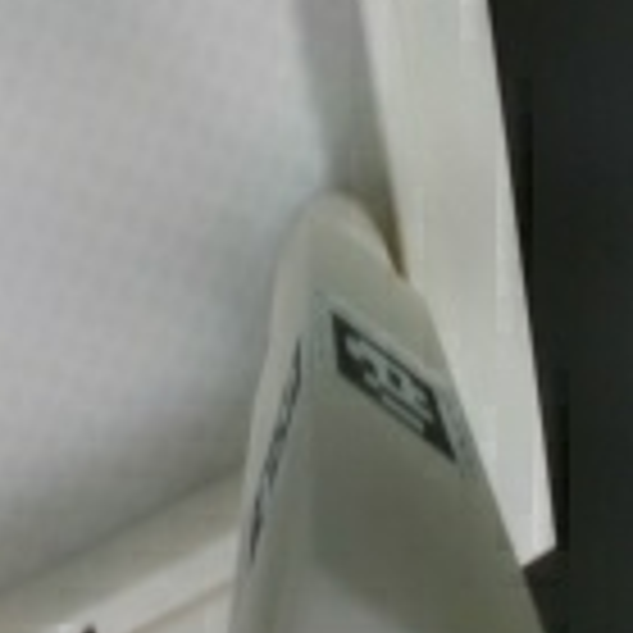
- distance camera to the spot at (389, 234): 19.0 centimeters
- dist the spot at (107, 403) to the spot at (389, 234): 7.9 centimeters
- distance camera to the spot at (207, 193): 18.9 centimeters
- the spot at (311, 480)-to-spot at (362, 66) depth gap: 10.9 centimeters
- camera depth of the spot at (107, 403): 19.5 centimeters
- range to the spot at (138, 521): 19.9 centimeters
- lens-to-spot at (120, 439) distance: 19.7 centimeters
